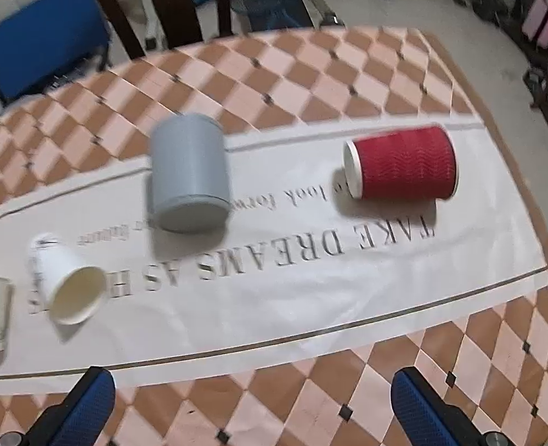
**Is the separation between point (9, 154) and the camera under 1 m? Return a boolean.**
True

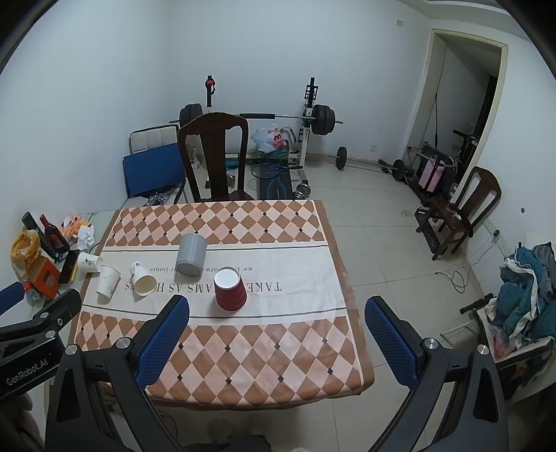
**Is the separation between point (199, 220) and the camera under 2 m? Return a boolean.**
True

